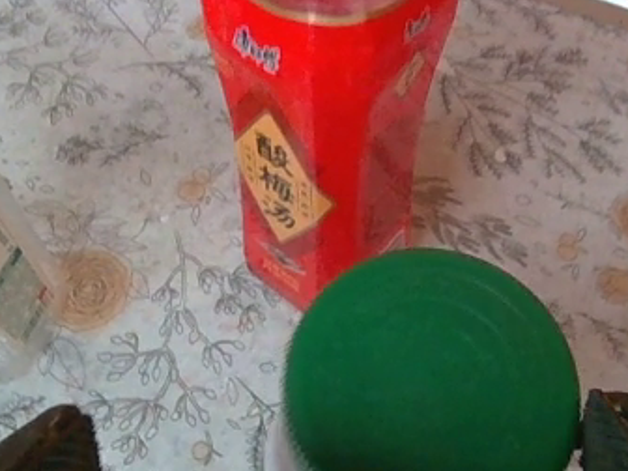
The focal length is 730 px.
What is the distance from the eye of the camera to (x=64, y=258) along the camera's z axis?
13.12 inches

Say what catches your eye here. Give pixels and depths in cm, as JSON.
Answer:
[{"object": "green cap", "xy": [434, 399], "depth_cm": 9.8}]

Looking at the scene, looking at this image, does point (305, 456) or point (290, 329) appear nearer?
point (305, 456)

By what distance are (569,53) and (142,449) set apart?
0.964 feet

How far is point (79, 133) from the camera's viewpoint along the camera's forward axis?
0.367 metres

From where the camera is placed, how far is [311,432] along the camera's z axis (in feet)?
0.319

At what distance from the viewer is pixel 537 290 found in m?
0.322

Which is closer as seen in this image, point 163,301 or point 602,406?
point 602,406

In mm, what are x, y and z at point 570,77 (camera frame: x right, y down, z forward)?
(138, -85, 382)

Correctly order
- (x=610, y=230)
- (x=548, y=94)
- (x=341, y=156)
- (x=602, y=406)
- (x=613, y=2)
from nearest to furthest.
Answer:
(x=602, y=406) < (x=341, y=156) < (x=610, y=230) < (x=548, y=94) < (x=613, y=2)

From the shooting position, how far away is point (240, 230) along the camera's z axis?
1.110ft

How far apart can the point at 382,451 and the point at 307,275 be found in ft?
0.608

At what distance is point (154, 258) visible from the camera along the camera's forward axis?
0.332 meters

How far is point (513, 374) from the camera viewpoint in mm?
99

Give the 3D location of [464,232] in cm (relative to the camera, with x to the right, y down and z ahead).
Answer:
(7.0, -0.2, 33.7)

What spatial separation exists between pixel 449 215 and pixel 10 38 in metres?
0.259

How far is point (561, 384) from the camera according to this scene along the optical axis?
9.8 cm

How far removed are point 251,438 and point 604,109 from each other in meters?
0.241
